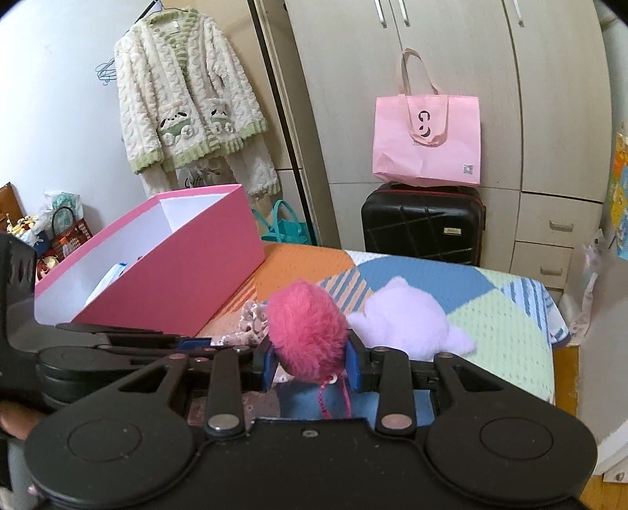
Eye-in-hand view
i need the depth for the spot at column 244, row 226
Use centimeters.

35.3 centimeters.

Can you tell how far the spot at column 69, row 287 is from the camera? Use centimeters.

31.1 centimeters.

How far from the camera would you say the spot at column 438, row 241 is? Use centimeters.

74.3 centimeters.

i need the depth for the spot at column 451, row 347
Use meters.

0.200 meters.

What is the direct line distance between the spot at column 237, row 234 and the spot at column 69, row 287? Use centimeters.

26.4 centimeters.

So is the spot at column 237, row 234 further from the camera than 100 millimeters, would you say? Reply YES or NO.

YES.

